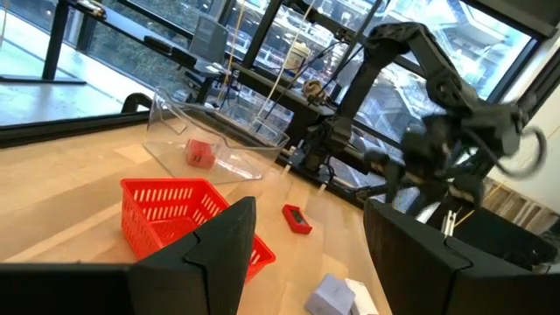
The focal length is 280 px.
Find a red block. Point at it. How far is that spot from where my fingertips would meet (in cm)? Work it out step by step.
Where the fingertips would meet: at (308, 210), depth ≈ 11.0 cm
Red block: at (300, 227), depth ≈ 49.5 cm
Ahead = object depth - fingertip depth = 49.5 - 11.0 = 38.5 cm
Right of the fingertips ≈ 2.1 cm
Down from the fingertips ≈ 9.7 cm
Distance = √(ahead² + right² + down²) = √(38.5² + 2.1² + 9.7²) = 39.8 cm
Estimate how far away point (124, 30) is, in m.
1.953
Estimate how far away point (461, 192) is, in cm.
42.3
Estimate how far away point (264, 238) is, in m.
0.434
